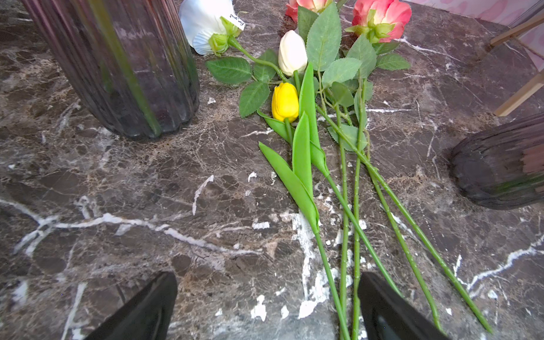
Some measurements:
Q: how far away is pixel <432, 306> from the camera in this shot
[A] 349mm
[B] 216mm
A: B
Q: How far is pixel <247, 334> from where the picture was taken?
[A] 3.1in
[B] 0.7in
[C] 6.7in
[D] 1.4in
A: C
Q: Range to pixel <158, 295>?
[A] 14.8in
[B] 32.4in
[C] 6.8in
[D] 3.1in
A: D
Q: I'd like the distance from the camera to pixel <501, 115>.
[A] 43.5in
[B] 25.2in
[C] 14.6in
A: C
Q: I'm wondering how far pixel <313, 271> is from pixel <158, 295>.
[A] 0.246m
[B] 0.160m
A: B
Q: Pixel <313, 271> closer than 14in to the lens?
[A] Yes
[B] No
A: A
